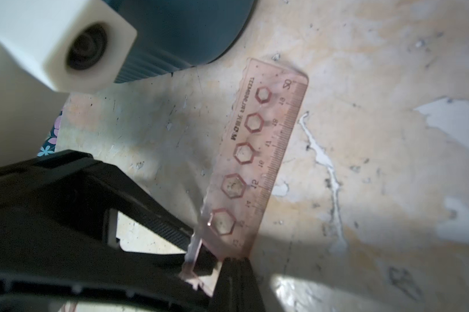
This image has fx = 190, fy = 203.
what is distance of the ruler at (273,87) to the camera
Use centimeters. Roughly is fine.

The ruler at (273,87) sits about 10 cm away.

